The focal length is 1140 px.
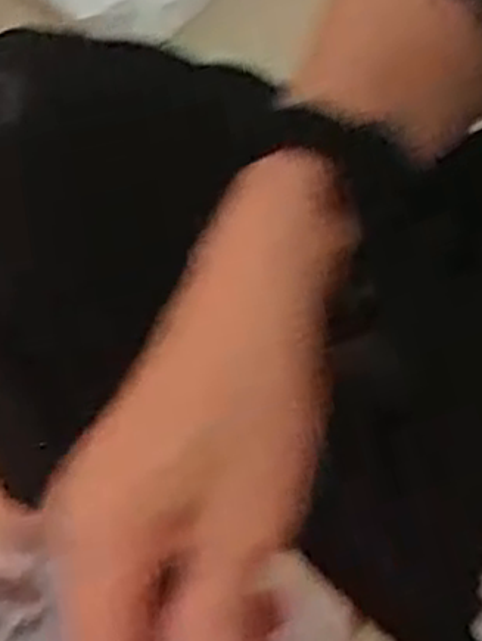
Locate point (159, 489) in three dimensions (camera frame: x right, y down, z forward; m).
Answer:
(-0.023, 0.046, 0.321)

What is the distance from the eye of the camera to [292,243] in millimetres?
335

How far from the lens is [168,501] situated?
32.2cm

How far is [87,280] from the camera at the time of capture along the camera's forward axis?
62.0 centimetres

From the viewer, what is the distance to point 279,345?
0.334 meters

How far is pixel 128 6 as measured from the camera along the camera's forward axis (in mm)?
1154

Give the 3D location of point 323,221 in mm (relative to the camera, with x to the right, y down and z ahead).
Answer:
(25, -30, 343)

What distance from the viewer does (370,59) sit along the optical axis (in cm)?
39.1

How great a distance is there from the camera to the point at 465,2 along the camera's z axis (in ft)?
1.257

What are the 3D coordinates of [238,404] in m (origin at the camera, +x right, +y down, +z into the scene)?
(-0.001, 0.023, 0.330)

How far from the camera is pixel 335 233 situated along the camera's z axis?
13.66 inches

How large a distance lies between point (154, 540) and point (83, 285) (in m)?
0.320

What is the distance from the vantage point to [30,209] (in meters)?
0.564

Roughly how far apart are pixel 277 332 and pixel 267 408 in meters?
0.022

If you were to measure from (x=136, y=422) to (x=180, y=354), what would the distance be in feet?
0.074
